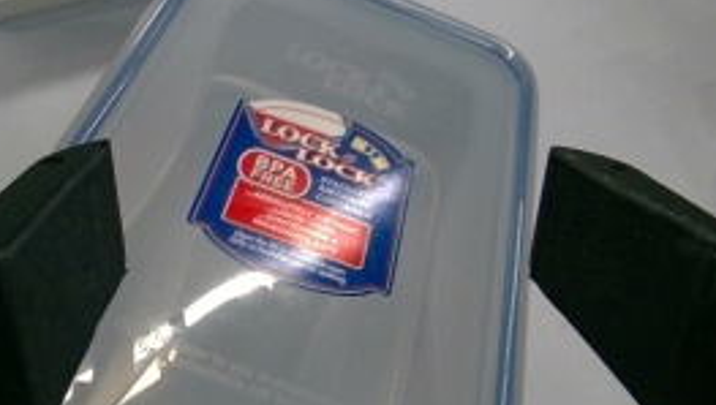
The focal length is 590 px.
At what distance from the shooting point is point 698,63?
1.251 ft

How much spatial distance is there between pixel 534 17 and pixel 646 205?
0.964ft

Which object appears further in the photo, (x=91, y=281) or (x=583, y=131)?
(x=583, y=131)

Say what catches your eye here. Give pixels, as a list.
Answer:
- large container (311, 237)

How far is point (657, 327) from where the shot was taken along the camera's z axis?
0.277 ft

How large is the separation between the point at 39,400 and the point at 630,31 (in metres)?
0.390

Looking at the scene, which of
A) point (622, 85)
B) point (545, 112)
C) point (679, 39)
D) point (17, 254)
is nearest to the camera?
point (17, 254)

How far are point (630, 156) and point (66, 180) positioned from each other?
0.956 ft

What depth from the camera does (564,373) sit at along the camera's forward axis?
23.1 centimetres

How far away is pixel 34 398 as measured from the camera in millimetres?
72

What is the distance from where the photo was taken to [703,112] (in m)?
0.354

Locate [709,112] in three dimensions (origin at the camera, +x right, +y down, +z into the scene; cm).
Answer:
(19.6, -5.1, 35.6)

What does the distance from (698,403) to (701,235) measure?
0.022 meters

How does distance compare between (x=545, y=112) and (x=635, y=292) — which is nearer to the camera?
(x=635, y=292)

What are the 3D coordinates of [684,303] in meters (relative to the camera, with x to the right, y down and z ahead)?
(0.041, 0.013, 0.080)

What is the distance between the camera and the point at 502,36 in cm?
33.4

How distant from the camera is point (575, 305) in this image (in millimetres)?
99

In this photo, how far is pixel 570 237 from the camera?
10.0 centimetres
